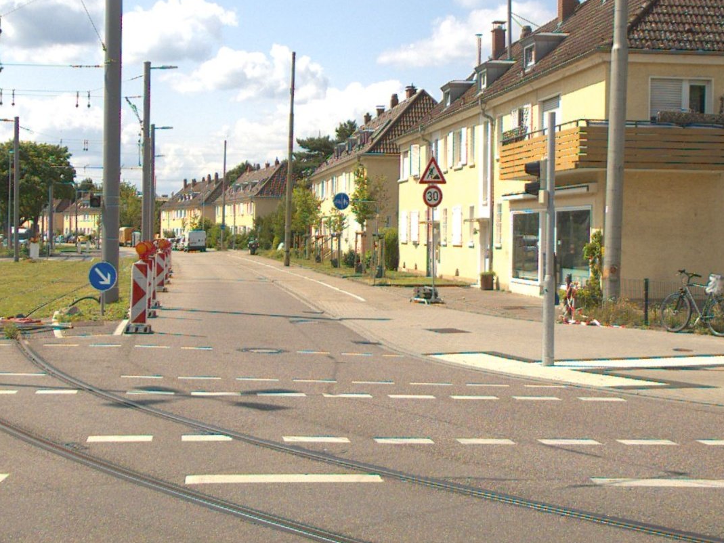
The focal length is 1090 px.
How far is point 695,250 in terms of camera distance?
94.3ft

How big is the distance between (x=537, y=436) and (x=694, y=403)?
142 inches

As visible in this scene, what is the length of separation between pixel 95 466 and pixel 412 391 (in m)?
5.54

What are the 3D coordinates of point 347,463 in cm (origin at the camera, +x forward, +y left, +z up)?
(773, 11, -128)

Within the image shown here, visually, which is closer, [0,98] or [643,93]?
[643,93]

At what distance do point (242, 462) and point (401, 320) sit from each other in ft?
54.7

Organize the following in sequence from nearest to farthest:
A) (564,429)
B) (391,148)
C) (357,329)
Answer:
(564,429) < (357,329) < (391,148)

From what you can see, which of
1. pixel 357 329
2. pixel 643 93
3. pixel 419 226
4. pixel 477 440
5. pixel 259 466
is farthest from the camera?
pixel 419 226

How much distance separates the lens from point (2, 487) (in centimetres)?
672

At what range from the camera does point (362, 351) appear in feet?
57.7

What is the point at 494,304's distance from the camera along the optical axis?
30.4 metres

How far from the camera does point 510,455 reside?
830 cm

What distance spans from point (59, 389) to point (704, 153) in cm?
2033

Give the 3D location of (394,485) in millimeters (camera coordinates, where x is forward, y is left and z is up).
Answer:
(6987, -205, -1292)

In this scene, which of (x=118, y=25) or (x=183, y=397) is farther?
(x=118, y=25)

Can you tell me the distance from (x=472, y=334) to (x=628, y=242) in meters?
9.36

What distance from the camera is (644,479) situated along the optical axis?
7.44 m

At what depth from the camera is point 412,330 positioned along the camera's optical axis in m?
21.6

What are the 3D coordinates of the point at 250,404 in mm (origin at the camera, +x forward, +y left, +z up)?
(10681, 1085, -1237)

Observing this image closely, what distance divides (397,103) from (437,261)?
3116 cm

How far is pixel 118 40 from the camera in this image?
26029mm

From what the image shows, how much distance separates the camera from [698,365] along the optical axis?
1554cm

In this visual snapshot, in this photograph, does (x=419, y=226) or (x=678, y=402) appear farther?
(x=419, y=226)
